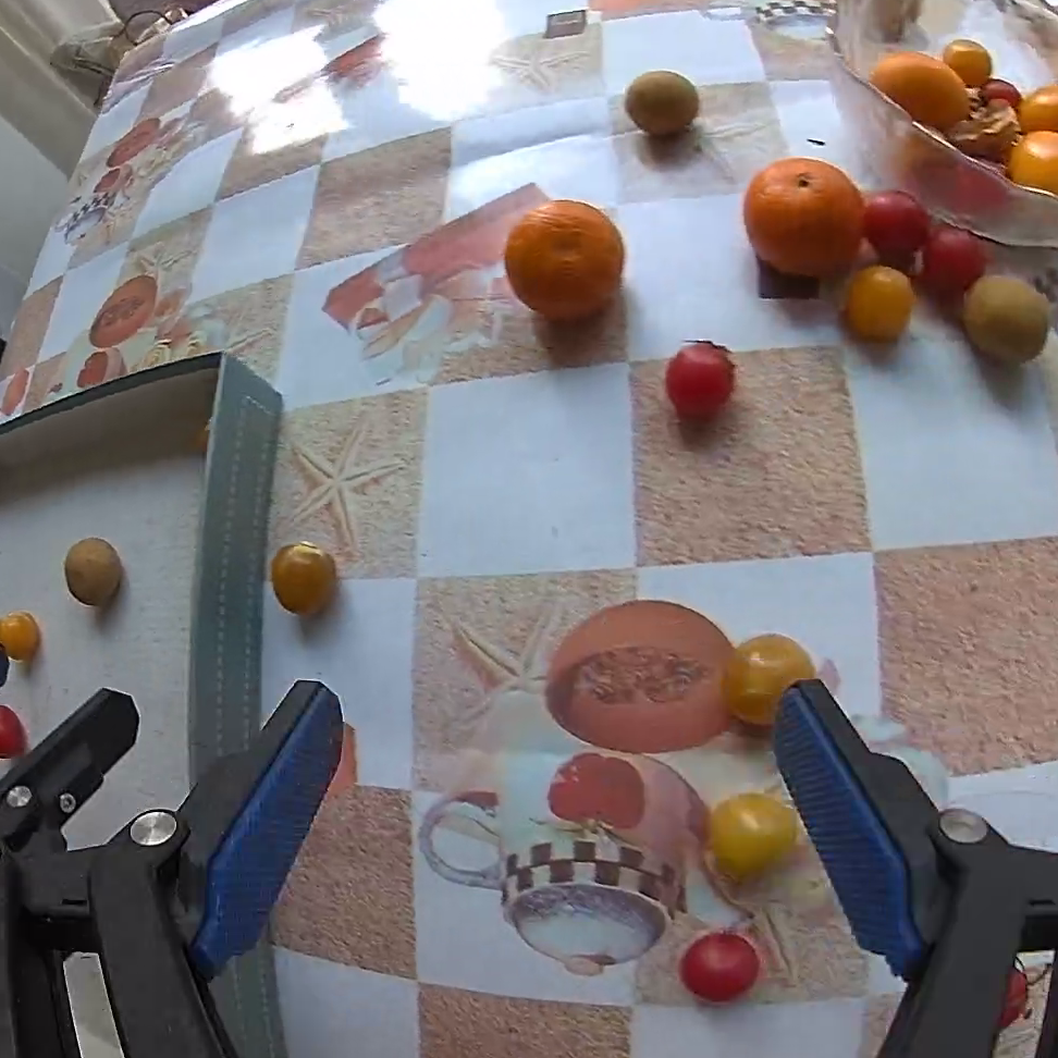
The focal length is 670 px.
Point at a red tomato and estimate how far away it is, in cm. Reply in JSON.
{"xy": [702, 373], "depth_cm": 17.6}
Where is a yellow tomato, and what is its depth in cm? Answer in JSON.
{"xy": [750, 831], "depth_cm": 14.0}
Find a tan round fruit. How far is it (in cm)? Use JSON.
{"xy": [660, 99], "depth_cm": 20.3}
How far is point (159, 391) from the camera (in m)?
0.218
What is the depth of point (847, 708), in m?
0.158
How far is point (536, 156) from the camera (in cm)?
23.2
